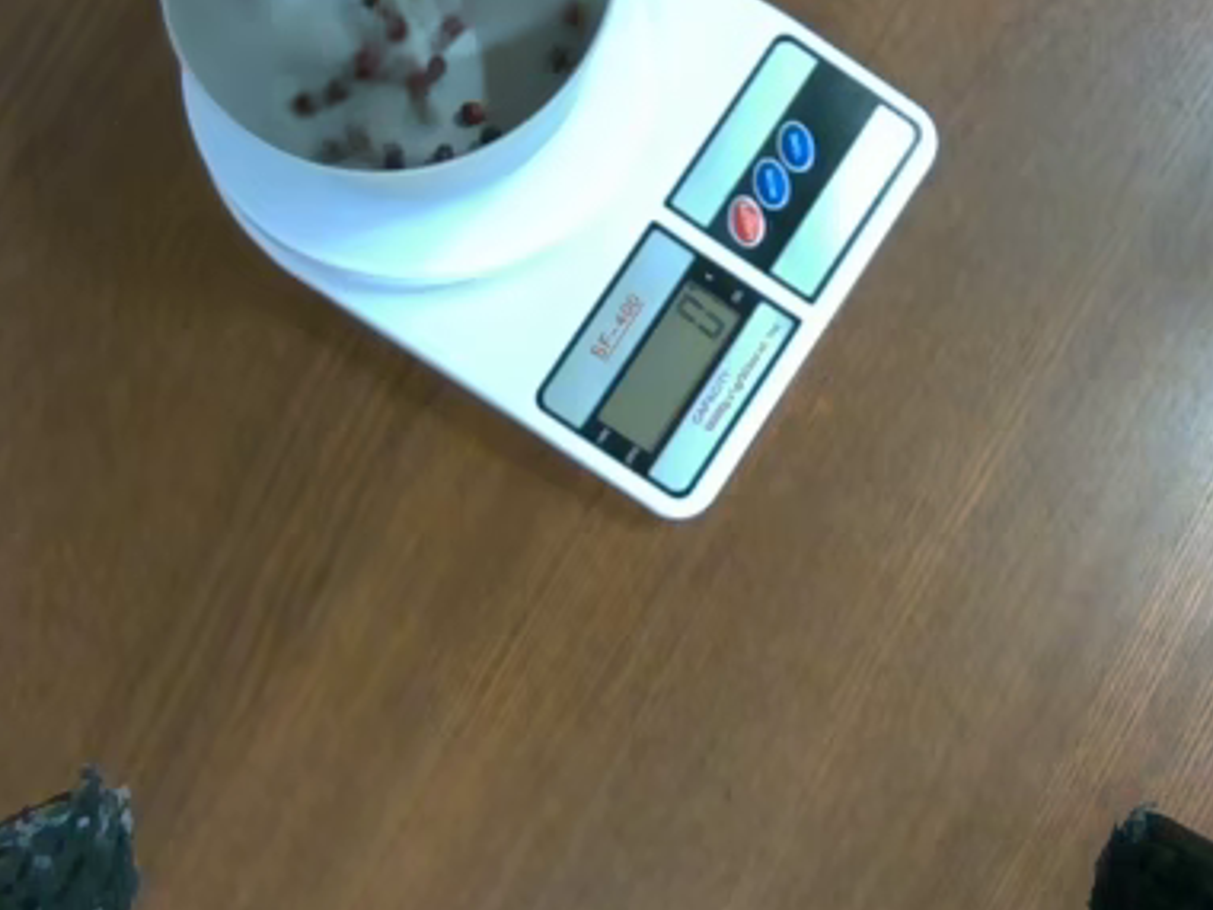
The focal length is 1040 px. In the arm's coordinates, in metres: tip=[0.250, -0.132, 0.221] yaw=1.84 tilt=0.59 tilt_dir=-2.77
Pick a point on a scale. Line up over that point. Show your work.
Scale: pixel (617, 288)
Spot straight below the gripper: (675, 698)
Offset right in the picture: about -0.018 m
Offset up in the picture: about 0.124 m
Picture right, in the arm's axes = (cos(yaw), sin(yaw)) = (cos(1.84), sin(1.84)) = (-0.266, 0.964)
Picture up, in the arm's axes = (-sin(yaw), cos(yaw)) = (-0.964, -0.266)
Move = offset right * picture right + offset up * picture up = -0.018 * (-0.266, 0.964) + 0.124 * (-0.964, -0.266) = (-0.115, -0.050) m
New position = tip + move = (0.250, -0.132) + (-0.115, -0.050) = (0.135, -0.182) m
Length of the move = sqrt((-0.115)^2 + (-0.050)^2) = 0.125 m
Lined up to begin with (within 0.02 m)? 0.125 >= 0.02, so no
